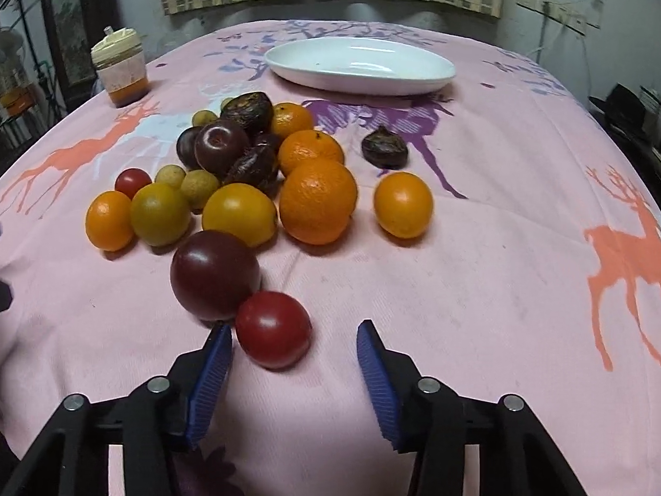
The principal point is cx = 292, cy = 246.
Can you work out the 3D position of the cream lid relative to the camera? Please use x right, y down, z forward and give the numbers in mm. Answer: (-259, -305, 304)
